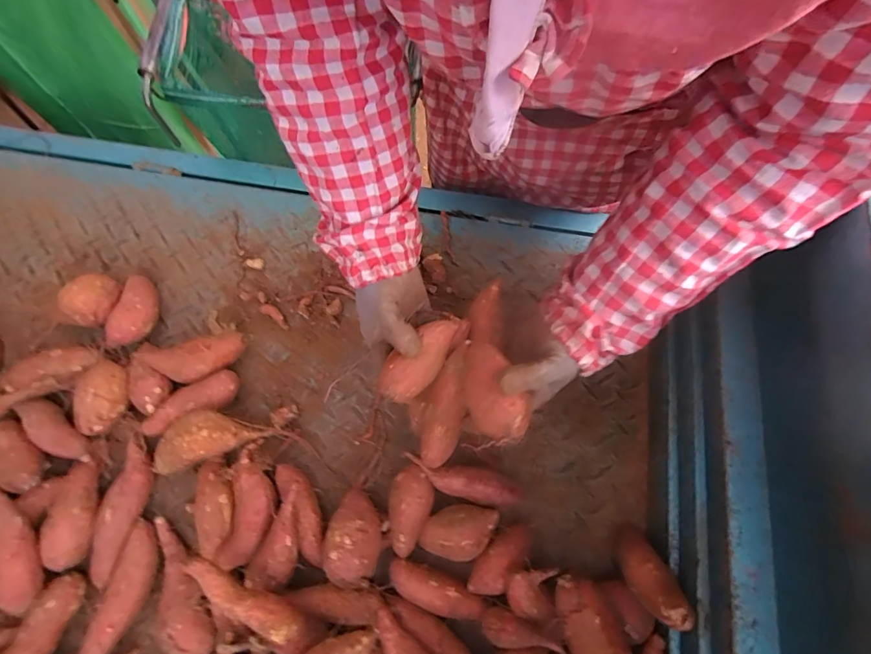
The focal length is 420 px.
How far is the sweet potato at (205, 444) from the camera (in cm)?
47.5
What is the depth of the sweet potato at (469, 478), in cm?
47.4
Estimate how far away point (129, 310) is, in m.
0.523
